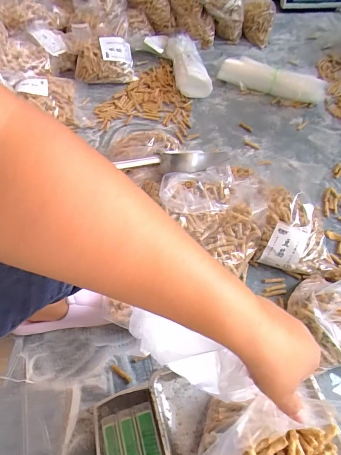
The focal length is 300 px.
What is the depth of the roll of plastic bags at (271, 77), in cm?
101.6
